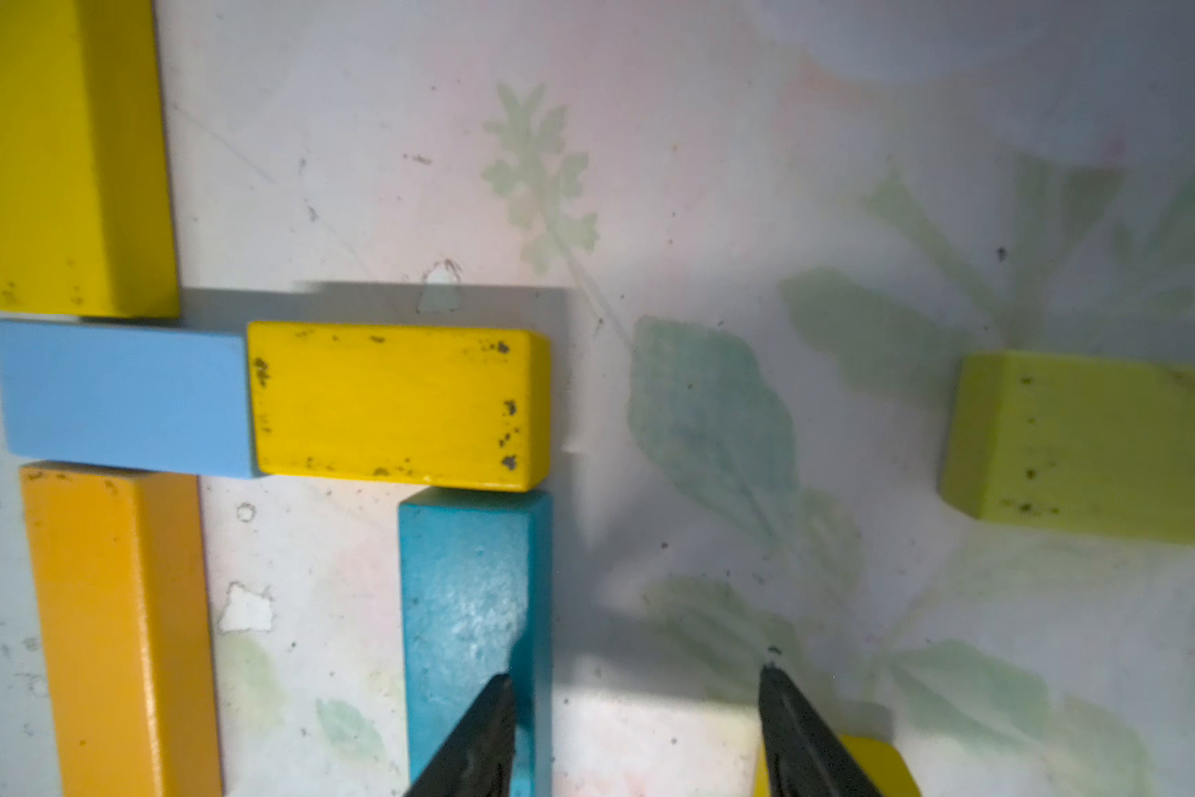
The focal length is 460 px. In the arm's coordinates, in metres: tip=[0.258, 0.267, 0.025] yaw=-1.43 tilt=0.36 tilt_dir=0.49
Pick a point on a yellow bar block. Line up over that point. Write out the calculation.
Yellow bar block: pixel (1089, 444)
Going straight down, the gripper lands at: (634, 645)
Gap right in the picture ≈ 0.080 m
Gap up in the picture ≈ 0.049 m
Picture right, in the arm's axes = (cos(yaw), sin(yaw)) = (cos(-1.43), sin(-1.43)) = (0.140, -0.990)
Picture up, in the arm's axes = (-sin(yaw), cos(yaw)) = (0.990, 0.140)
Move = gap right * picture right + gap up * picture up = 0.080 * (0.140, -0.990) + 0.049 * (0.990, 0.140) = (0.060, -0.072) m
Goal = tip + move = (0.258, 0.267) + (0.060, -0.072) = (0.318, 0.195) m
Distance to move = sqrt(0.060^2 + (-0.072)^2) = 0.094 m
Lined up to begin with (within 0.02 m)? 0.094 >= 0.02, so no
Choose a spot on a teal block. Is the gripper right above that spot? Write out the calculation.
Teal block: pixel (477, 538)
Going straight down, the gripper lands at: (634, 645)
Gap right in the picture ≈ -0.031 m
Gap up in the picture ≈ 0.028 m
Picture right, in the arm's axes = (cos(yaw), sin(yaw)) = (cos(-1.43), sin(-1.43)) = (0.140, -0.990)
Picture up, in the arm's axes = (-sin(yaw), cos(yaw)) = (0.990, 0.140)
Move = gap right * picture right + gap up * picture up = -0.031 * (0.140, -0.990) + 0.028 * (0.990, 0.140) = (0.023, 0.035) m
Goal = tip + move = (0.258, 0.267) + (0.023, 0.035) = (0.281, 0.302) m
Distance to move = sqrt(0.023^2 + 0.035^2) = 0.042 m
Lined up (within 0.02 m)? 0.042 >= 0.02, so no
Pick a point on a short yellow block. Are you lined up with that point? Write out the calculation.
Short yellow block: pixel (875, 756)
Going straight down, the gripper lands at: (634, 645)
Gap right in the picture ≈ 0.052 m
Gap up in the picture ≈ -0.016 m
Picture right, in the arm's axes = (cos(yaw), sin(yaw)) = (cos(-1.43), sin(-1.43)) = (0.140, -0.990)
Picture up, in the arm's axes = (-sin(yaw), cos(yaw)) = (0.990, 0.140)
Move = gap right * picture right + gap up * picture up = 0.052 * (0.140, -0.990) + (-0.016) * (0.990, 0.140) = (-0.009, -0.054) m
Goal = tip + move = (0.258, 0.267) + (-0.009, -0.054) = (0.249, 0.213) m
Distance to move = sqrt((-0.009)^2 + (-0.054)^2) = 0.055 m
Lined up (within 0.02 m)? 0.055 >= 0.02, so no
